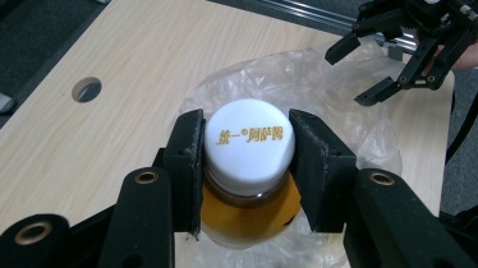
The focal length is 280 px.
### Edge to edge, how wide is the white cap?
2.7 cm.

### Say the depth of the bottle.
9.1 cm.

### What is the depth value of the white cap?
8.8 cm.

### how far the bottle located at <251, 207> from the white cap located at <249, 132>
2.5 cm.

